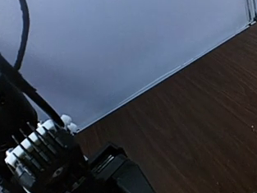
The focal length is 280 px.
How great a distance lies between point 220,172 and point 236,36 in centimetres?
43.0

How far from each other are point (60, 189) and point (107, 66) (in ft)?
1.81

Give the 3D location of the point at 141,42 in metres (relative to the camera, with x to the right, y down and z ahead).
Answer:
(0.033, -0.138, 0.704)

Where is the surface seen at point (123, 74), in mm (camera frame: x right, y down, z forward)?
(-13, -58, 731)

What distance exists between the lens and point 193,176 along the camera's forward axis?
49.7 cm

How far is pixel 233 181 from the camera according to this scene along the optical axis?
45.6 cm

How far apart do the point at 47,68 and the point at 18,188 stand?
11.39 inches

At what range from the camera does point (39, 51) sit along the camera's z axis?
0.61m

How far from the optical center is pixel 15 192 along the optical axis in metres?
0.47

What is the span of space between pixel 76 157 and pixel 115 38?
544mm

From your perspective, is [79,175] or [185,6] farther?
[185,6]

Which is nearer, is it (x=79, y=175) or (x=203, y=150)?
(x=79, y=175)

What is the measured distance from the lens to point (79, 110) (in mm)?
731

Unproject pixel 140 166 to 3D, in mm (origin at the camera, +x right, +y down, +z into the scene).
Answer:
(23, 143, 562)

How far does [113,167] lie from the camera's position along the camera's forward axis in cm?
18.9

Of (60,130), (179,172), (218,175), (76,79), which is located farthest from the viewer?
(76,79)

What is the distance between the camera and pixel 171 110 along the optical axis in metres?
0.64

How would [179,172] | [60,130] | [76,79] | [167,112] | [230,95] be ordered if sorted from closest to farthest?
1. [60,130]
2. [179,172]
3. [230,95]
4. [167,112]
5. [76,79]

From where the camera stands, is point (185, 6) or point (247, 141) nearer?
point (247, 141)

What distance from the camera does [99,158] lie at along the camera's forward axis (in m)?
0.20

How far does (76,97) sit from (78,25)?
185mm

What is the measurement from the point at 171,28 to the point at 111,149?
22.43 inches

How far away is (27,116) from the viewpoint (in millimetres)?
222
